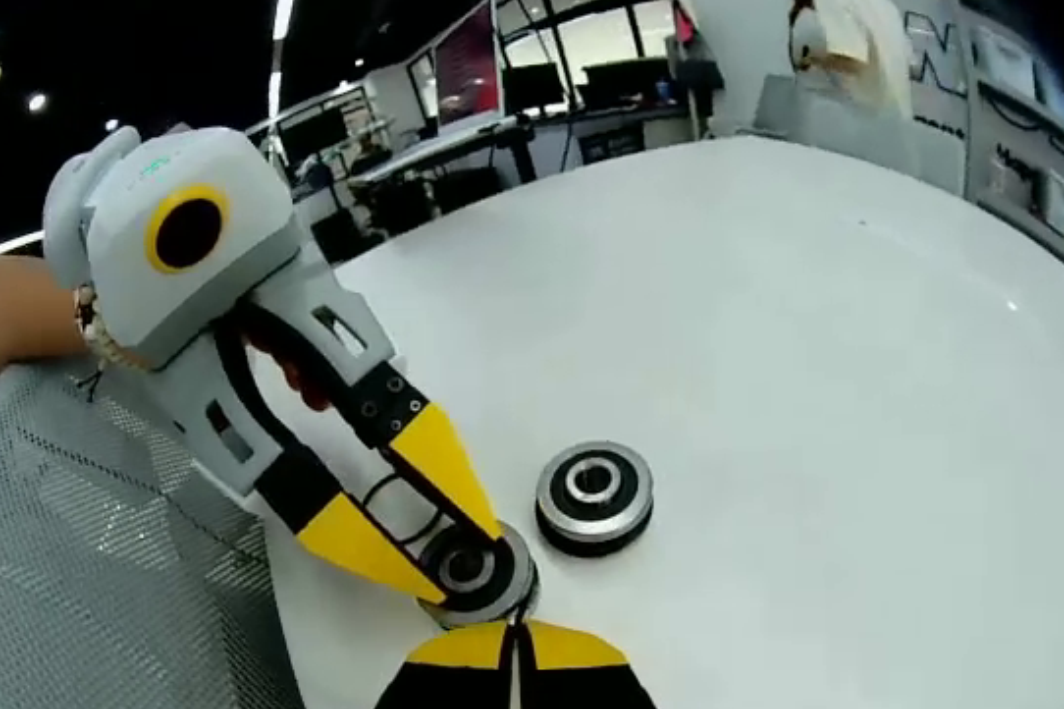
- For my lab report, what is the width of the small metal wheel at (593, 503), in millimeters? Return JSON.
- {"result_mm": 41}
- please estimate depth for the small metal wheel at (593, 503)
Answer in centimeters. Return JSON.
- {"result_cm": 13.9}
